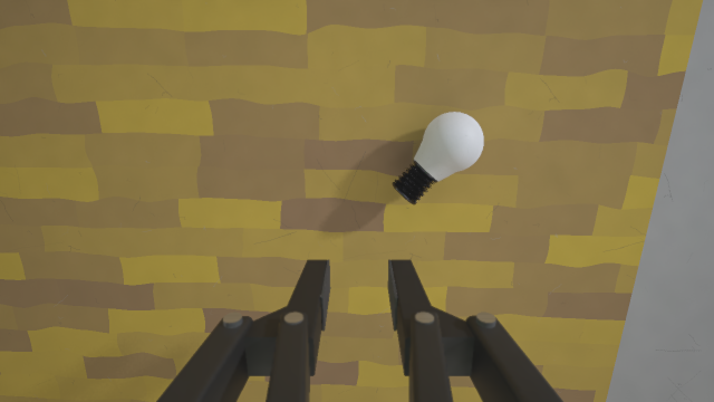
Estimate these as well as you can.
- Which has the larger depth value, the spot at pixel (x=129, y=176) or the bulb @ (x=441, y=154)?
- the spot at pixel (x=129, y=176)
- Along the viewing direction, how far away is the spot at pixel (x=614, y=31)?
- ~15.4cm
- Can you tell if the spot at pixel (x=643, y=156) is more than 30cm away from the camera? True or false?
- false
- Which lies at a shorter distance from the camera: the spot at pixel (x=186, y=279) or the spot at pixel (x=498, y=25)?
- the spot at pixel (x=498, y=25)
